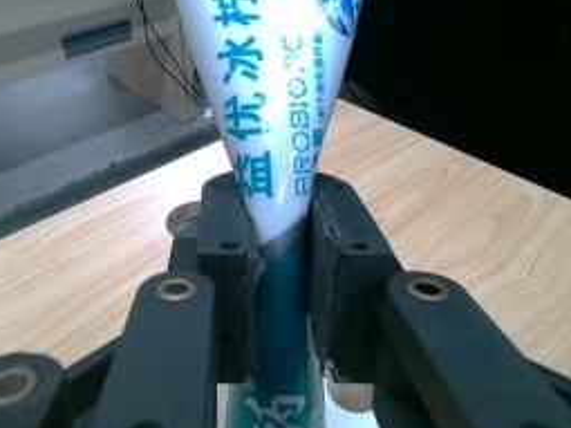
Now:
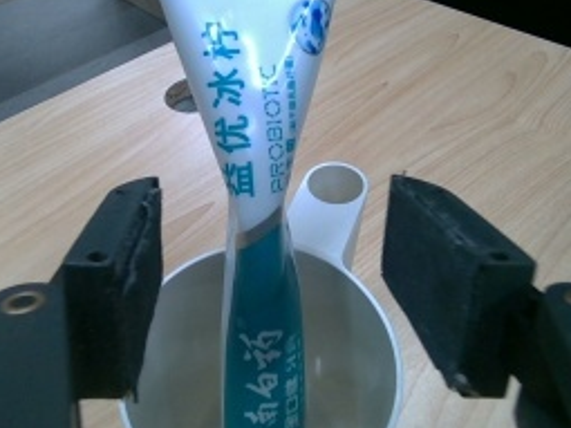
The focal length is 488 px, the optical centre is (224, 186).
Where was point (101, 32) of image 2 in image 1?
[95, 113]
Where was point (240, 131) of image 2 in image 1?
moved
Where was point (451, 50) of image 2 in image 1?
[441, 187]
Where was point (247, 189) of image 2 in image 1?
moved
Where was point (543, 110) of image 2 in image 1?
[531, 258]
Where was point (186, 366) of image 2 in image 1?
out of view
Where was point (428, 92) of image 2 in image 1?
[422, 232]
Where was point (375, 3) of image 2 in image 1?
[367, 132]
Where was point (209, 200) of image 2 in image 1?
hidden
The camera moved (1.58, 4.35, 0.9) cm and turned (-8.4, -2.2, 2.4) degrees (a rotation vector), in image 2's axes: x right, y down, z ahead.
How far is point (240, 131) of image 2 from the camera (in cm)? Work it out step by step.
In image 1: it moved, so can't triangulate
Depth ≈ 10.6 cm
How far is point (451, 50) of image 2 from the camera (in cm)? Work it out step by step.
In image 1: (441, 187)
Lens distortion: small
Without the rotation = (441, 187) rotated by (8.4, 2.2, -2.4) degrees = (465, 104)
Shift in y = 104 − 50 = 54 px
Pixels from centre = 104 − 186 = -82 px
Depth = (focal length × move down − pixels from centre × move ahead) ÷ shift = (488 × 4.35 − (-82) × 0.9) ÷ 54 = (2122.8 − (-73.8)) ÷ 54 = 2196.6 ÷ 54 = 40.7 cm
